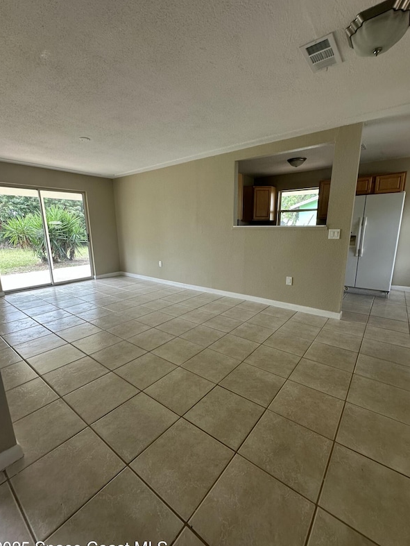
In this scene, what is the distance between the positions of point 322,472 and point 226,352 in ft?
4.16

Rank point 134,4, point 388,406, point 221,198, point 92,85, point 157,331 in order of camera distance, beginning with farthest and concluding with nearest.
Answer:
1. point 221,198
2. point 157,331
3. point 92,85
4. point 388,406
5. point 134,4

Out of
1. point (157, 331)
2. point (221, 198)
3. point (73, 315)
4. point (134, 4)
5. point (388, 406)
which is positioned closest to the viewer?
point (134, 4)

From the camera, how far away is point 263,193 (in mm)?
5172

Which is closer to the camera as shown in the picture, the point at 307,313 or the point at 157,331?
the point at 157,331

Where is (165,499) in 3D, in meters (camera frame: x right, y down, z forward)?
(-0.19, 1.08, 1.09)

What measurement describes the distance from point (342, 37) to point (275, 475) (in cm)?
270

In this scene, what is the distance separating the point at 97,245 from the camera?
19.0 ft

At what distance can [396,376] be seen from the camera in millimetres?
2006

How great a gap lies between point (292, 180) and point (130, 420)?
5.52m

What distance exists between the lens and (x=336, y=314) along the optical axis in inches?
128

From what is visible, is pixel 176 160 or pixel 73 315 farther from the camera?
pixel 176 160

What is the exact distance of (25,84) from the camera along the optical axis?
6.63 feet

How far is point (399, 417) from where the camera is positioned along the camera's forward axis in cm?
158

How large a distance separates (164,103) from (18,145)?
8.64ft

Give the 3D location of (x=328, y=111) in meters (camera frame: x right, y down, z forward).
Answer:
(1.34, -1.75, 2.64)

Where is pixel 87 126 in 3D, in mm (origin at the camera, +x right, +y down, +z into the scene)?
(-1432, -1776, 2901)

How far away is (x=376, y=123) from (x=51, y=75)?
11.2ft

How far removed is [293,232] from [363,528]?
3.04 meters

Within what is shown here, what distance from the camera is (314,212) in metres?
5.25

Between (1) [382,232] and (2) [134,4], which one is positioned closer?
(2) [134,4]

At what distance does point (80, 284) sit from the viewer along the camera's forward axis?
5331mm

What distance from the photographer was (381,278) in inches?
166
